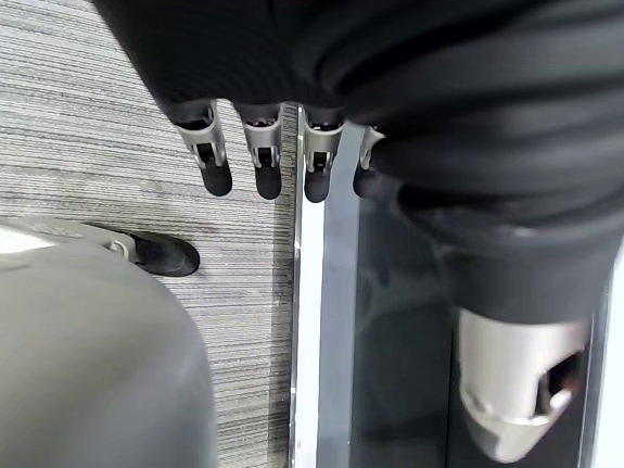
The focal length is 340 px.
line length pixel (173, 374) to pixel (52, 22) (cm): 64.1
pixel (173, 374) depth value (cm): 14.3
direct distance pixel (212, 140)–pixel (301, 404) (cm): 44.9
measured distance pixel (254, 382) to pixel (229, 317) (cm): 13.5
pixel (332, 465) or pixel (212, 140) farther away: pixel (332, 465)
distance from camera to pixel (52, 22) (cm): 54.5
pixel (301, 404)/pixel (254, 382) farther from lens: pixel (254, 382)
